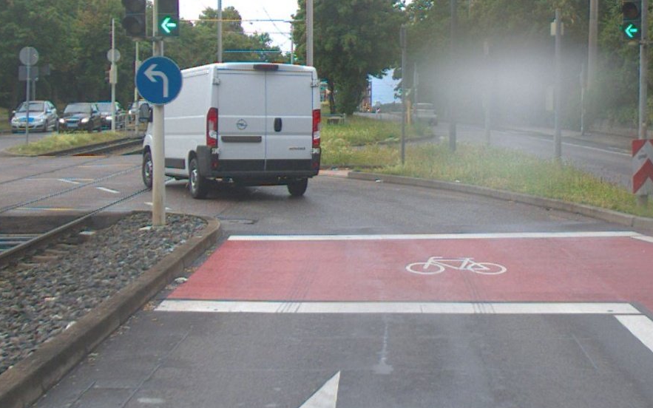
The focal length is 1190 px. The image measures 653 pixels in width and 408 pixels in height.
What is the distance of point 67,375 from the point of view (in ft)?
22.8

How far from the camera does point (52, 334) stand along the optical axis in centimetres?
778

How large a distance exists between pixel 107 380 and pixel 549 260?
6.27 metres

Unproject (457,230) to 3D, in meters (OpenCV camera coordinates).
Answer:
(1.69, 0.32, 15.40)

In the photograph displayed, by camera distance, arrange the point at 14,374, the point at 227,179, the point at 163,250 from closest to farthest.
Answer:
the point at 14,374, the point at 163,250, the point at 227,179

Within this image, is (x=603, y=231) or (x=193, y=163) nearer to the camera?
(x=603, y=231)

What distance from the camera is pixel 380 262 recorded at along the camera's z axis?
39.7 feet

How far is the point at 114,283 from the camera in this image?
983cm

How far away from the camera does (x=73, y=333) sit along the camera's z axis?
7.51 metres

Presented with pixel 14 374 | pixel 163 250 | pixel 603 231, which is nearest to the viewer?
pixel 14 374

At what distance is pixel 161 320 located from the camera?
885 centimetres

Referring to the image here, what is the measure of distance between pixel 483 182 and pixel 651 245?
799 cm

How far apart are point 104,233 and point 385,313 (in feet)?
26.3

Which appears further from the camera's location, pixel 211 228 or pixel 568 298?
pixel 211 228

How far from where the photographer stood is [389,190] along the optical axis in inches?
866

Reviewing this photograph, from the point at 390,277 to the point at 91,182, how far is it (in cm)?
1517

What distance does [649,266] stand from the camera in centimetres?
1164

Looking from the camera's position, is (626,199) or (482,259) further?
(626,199)

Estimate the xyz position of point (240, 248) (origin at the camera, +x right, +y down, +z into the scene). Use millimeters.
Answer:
(-935, 468, 13334)

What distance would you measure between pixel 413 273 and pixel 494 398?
482cm

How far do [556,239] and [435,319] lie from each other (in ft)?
17.6

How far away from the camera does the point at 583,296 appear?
995 centimetres

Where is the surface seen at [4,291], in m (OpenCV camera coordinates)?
(-2.92, 0.75, 11.21)
